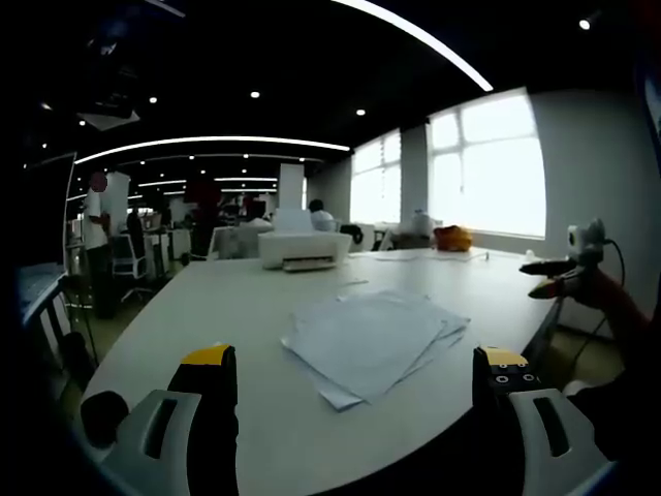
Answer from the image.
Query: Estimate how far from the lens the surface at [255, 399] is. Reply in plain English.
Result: Close to 20.8 cm.
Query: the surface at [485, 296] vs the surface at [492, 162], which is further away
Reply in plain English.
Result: I think the surface at [492, 162].
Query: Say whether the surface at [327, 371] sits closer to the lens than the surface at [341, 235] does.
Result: Yes.
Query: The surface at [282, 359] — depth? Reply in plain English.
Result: About 30.7 cm.
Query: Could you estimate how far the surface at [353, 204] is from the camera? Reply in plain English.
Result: The depth is 495.4 cm.
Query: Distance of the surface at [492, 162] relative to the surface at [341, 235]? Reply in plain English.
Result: About 223.0 cm apart.
